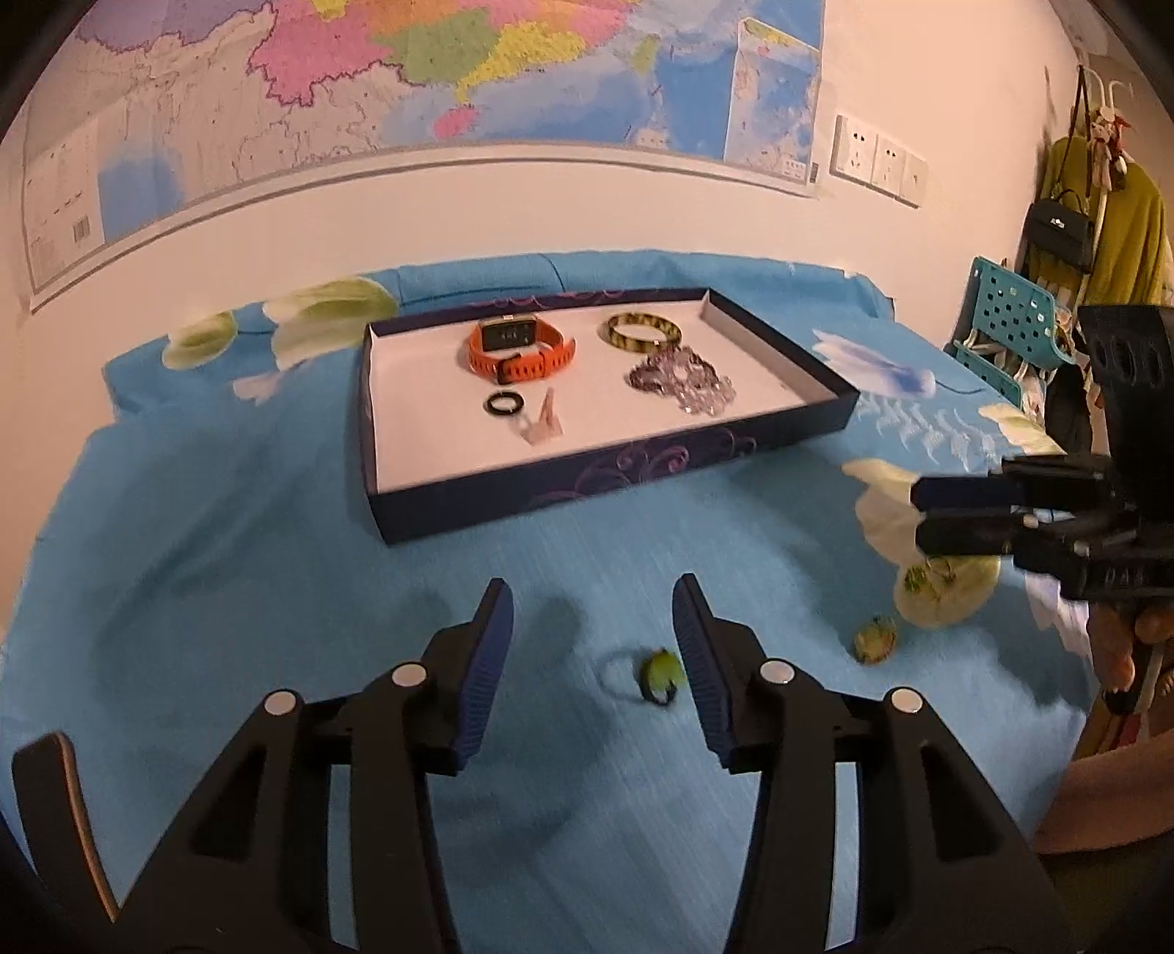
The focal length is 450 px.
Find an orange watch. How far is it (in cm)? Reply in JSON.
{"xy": [519, 329], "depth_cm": 31.0}
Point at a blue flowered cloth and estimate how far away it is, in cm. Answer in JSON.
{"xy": [210, 564], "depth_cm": 15.3}
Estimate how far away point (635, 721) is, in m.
0.134
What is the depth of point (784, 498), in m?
0.224
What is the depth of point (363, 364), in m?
0.239
